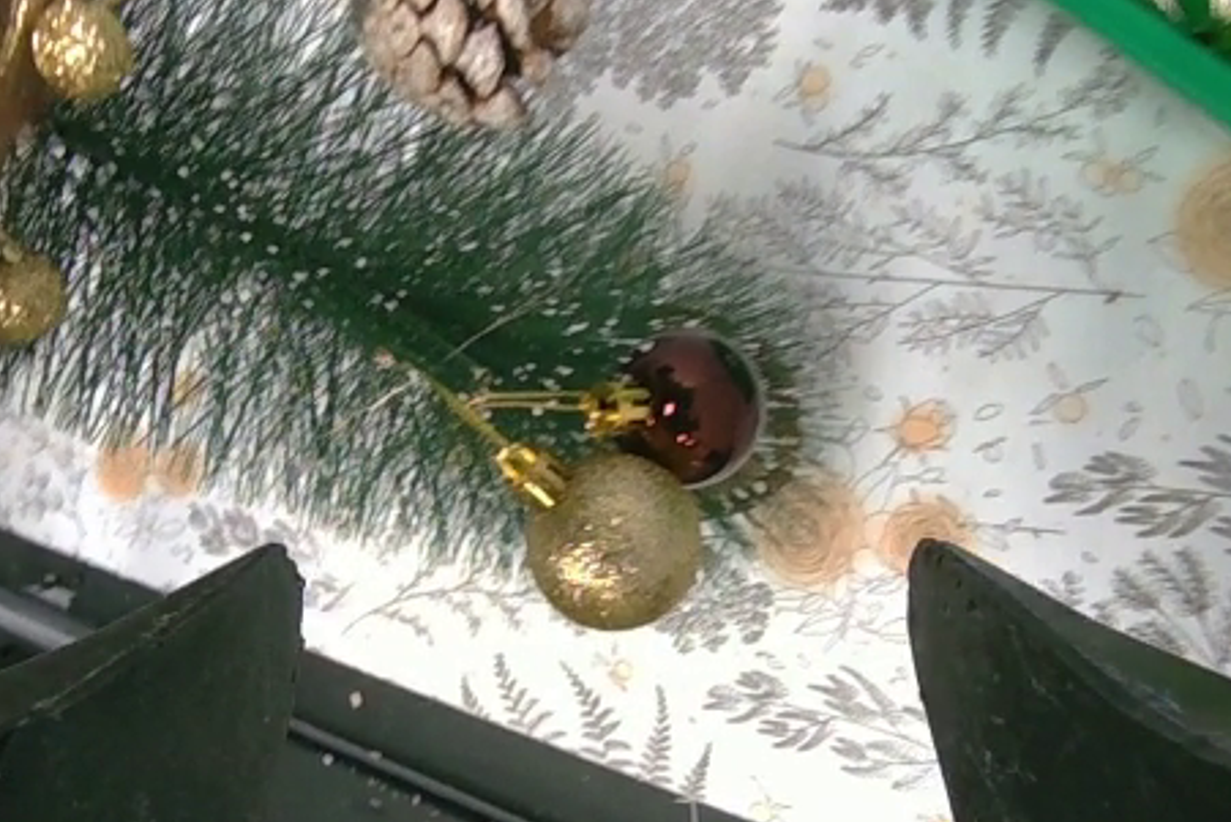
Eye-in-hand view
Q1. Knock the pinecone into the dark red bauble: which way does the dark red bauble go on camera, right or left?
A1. right

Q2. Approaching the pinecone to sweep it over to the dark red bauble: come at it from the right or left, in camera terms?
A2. left

